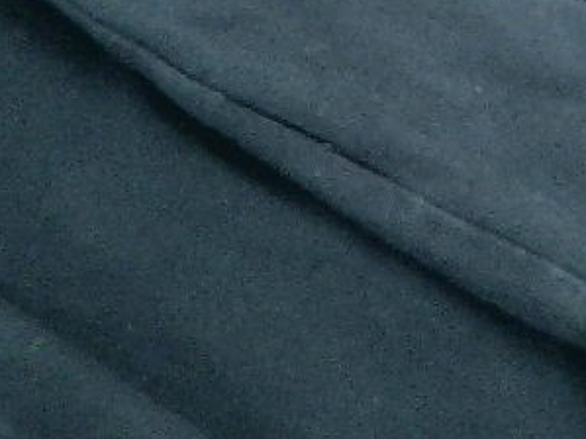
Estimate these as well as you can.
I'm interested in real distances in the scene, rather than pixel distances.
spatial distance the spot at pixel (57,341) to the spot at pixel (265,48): 62 mm
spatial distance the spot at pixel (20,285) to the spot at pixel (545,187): 93 mm
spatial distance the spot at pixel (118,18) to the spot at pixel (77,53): 13 mm
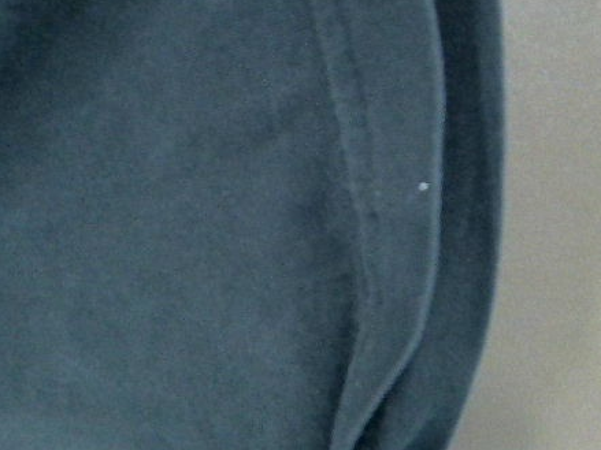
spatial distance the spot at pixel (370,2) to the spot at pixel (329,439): 94 mm
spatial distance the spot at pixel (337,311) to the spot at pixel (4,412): 80 mm
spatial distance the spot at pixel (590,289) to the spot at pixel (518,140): 35 mm
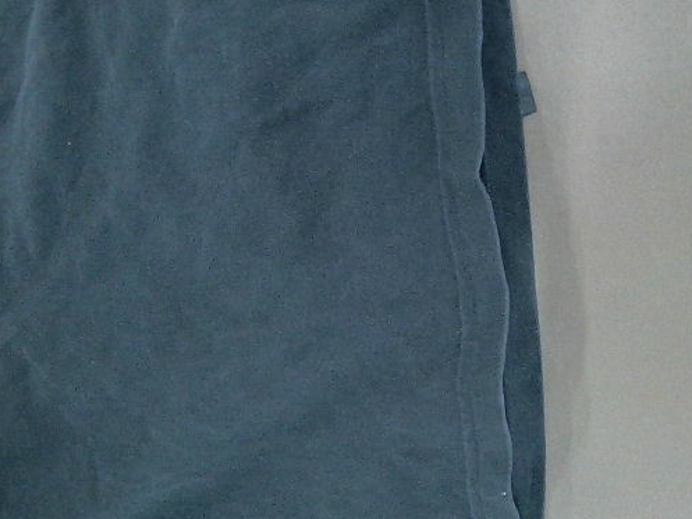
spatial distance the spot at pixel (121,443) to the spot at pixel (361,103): 217 mm
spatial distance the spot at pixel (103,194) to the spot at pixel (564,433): 244 mm
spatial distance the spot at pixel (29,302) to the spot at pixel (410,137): 236 mm
